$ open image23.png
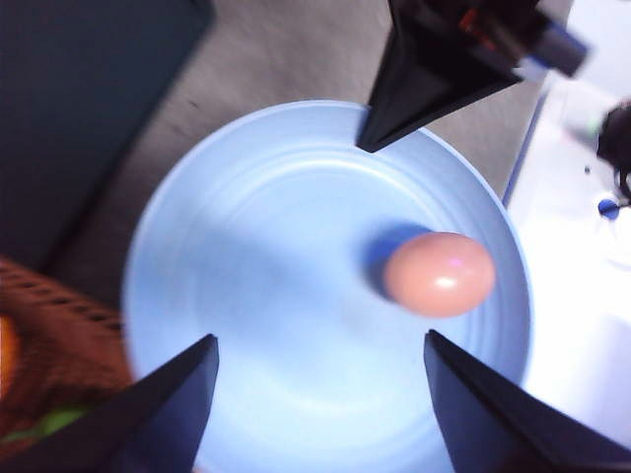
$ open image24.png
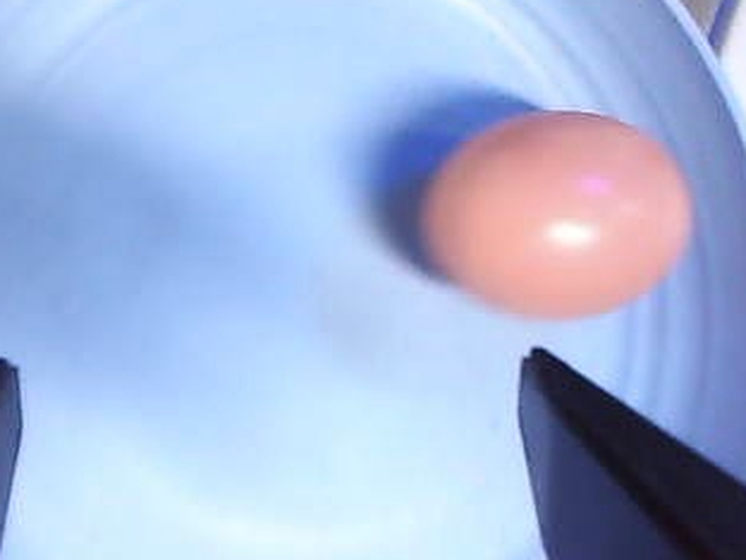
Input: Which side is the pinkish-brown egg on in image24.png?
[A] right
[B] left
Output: [A]
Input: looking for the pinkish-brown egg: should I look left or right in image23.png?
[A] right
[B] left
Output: [A]
